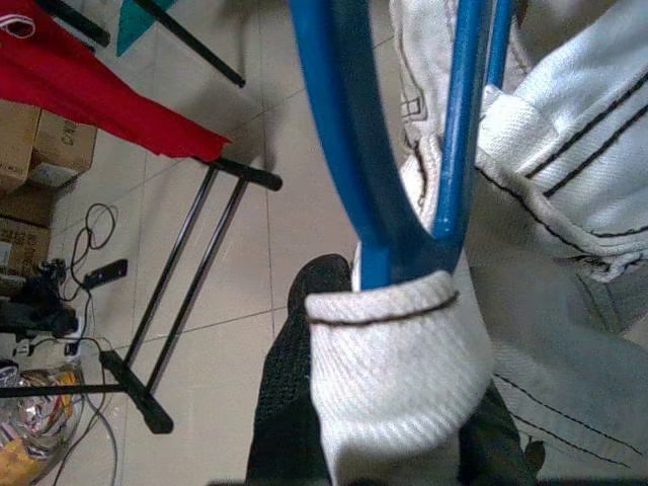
the spot at 231,188 distance to camera (inches): 42.0
distance camera to the spot at 179,334 (inches): 41.2
farther of the spot at 78,257 and the spot at 371,175: spot at 78,257
